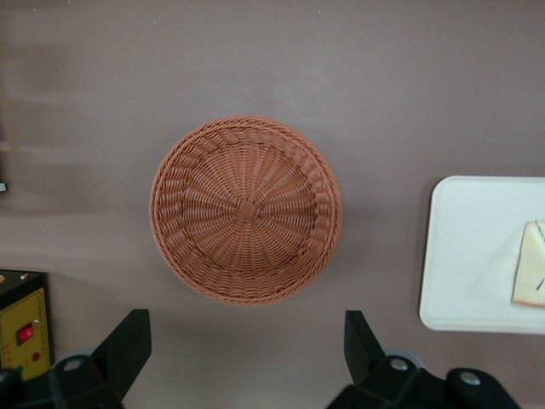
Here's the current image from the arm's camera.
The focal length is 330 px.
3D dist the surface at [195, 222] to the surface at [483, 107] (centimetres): 49.2
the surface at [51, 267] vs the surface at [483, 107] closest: surface at [483, 107]
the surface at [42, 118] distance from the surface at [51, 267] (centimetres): 25.8
